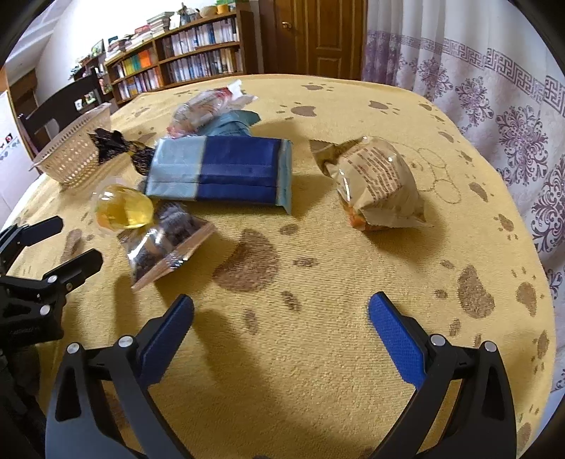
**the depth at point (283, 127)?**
23.7 cm

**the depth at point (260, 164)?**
14.5 cm

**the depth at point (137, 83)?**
140.4 cm

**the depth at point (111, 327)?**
10.3 cm

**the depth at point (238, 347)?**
10.0 cm

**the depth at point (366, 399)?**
7.8 cm

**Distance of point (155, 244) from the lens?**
12.0 cm

